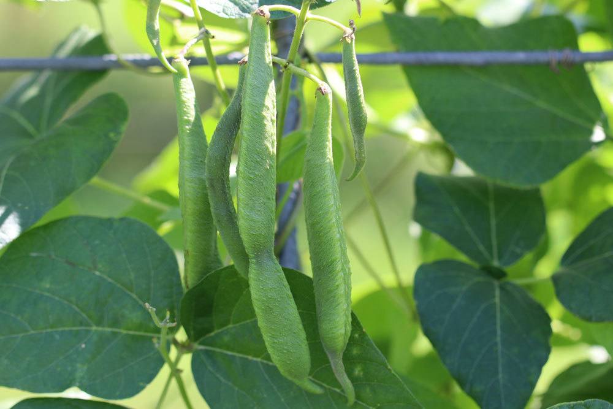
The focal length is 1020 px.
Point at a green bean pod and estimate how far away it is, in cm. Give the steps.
Location: (261, 214)
Edge pixels: (258, 9), (285, 377)
Apparent span = sqrt((285 - 258)**2 + (377 - 9)**2) = 369 px
True span ~ 13.4 cm
Distance from the camera = focal length * true span / apparent span = 1020 * 13.4 / 369 = 37.0 cm
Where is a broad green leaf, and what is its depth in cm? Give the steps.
Location: (503, 97)
Edge pixels: (385, 19), (586, 150)
Apparent span = sqrt((586 - 385)**2 + (150 - 19)**2) = 240 px
True span ~ 12.2 cm
Distance from the camera = focal length * true span / apparent span = 1020 * 12.2 / 240 = 51.9 cm
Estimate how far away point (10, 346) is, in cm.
43.3
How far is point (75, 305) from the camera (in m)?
0.440
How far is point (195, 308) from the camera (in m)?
0.436
